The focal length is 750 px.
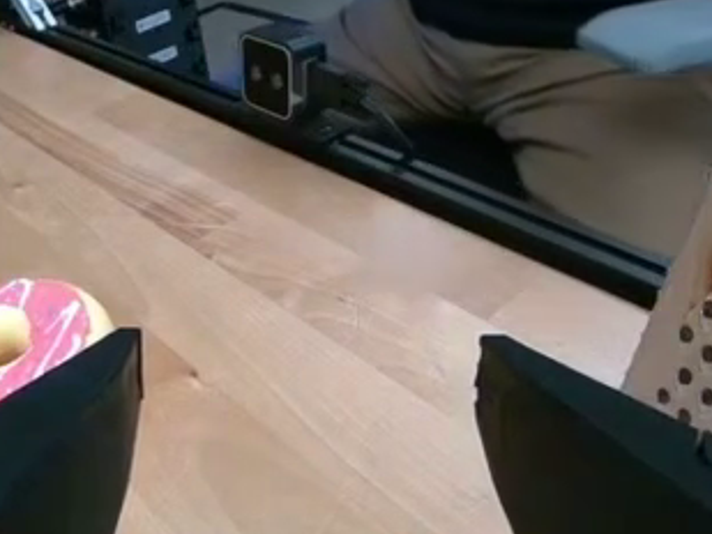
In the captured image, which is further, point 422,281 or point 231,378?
point 422,281

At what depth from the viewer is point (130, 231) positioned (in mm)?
364

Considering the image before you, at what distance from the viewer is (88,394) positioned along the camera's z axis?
0.259 ft

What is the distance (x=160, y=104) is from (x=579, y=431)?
17.49 inches

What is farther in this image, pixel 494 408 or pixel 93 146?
pixel 93 146

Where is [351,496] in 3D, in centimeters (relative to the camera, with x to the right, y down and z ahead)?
(-0.3, 7.3, 24.2)

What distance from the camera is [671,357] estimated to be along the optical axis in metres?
0.194

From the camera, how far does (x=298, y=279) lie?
0.330m

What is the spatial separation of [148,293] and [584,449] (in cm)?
26.9

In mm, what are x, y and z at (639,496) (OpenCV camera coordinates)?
(26, 21, 75)

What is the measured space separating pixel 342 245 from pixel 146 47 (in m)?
0.570

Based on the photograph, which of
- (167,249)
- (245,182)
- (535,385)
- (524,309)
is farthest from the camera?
(245,182)

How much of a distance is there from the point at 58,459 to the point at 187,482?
0.188 m

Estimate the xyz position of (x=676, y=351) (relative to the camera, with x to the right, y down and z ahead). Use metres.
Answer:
(0.075, 0.020, 0.192)

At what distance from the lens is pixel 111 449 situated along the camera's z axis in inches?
3.39

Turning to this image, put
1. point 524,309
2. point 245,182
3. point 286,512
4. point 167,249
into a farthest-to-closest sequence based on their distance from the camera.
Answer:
1. point 245,182
2. point 167,249
3. point 524,309
4. point 286,512

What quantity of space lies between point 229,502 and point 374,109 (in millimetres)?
236

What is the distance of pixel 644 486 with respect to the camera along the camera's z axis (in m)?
0.074

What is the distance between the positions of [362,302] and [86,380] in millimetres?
236

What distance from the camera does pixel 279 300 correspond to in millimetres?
318

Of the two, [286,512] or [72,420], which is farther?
[286,512]

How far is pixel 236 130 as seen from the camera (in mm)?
448

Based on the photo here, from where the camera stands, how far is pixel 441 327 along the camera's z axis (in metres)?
0.303
